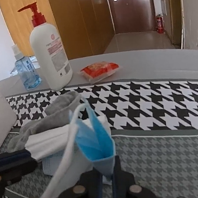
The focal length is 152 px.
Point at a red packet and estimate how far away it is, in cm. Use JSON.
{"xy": [100, 70], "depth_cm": 28.5}
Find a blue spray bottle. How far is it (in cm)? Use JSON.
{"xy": [27, 71], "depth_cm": 33.1}
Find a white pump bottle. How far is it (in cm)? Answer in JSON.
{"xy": [52, 56], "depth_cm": 26.4}
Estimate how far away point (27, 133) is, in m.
0.195
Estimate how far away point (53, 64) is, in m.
0.275
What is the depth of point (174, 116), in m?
0.194
